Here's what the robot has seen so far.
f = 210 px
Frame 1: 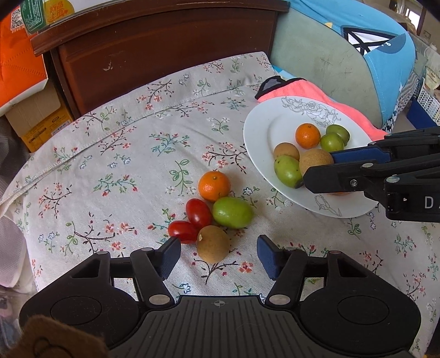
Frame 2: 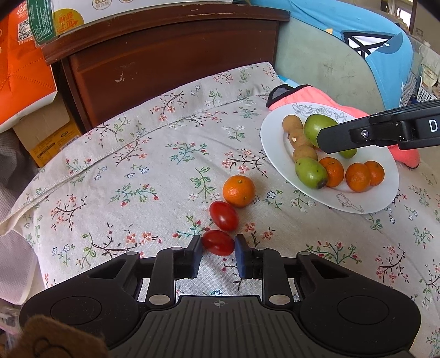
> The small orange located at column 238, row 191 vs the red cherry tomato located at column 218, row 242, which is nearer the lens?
the red cherry tomato
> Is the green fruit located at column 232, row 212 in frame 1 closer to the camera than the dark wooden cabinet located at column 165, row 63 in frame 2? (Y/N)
Y
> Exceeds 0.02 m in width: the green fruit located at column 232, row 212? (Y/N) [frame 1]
Y
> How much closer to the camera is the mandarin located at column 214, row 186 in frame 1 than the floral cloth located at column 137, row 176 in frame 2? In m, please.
0.038 m
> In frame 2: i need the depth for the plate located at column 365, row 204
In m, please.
roughly 0.181 m
